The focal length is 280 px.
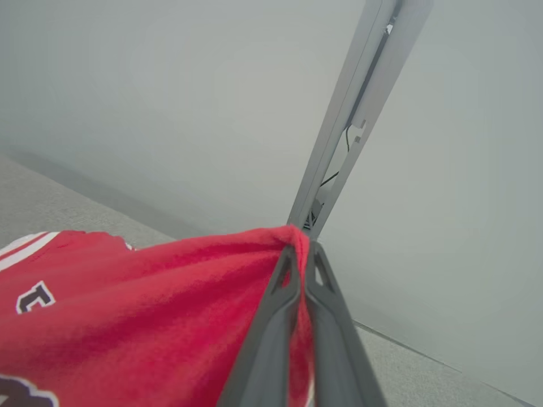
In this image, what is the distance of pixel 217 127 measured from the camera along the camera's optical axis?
50.6cm

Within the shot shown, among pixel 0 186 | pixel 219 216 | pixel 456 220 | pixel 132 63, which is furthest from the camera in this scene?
pixel 219 216

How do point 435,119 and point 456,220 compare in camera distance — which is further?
point 456,220

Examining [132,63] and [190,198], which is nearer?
[132,63]

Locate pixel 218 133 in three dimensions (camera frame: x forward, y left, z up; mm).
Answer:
(511, 92, 121)

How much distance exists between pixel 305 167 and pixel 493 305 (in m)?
0.418

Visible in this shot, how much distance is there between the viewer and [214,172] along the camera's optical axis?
554mm

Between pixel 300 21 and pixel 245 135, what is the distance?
0.187m

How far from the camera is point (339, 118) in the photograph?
42.5 cm

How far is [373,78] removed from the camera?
1.271 ft

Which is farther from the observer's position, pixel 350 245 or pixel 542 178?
pixel 350 245

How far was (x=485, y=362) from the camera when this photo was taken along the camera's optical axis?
505 millimetres

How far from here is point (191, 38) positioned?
452 mm

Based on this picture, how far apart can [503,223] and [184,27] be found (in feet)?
1.847

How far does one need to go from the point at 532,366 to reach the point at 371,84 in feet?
2.005

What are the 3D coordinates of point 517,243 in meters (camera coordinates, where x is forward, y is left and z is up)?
(0.388, -0.379, -0.061)

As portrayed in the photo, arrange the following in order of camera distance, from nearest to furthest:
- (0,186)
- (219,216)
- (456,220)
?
(0,186), (456,220), (219,216)

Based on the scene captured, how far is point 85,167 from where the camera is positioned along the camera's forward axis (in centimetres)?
67.8

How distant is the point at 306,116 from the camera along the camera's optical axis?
17.33 inches

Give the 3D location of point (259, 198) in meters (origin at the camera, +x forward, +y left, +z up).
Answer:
(0.546, 0.023, 0.009)

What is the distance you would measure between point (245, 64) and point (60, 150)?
0.507 meters

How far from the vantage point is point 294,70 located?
1.369 ft

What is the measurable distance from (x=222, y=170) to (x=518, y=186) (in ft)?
1.568
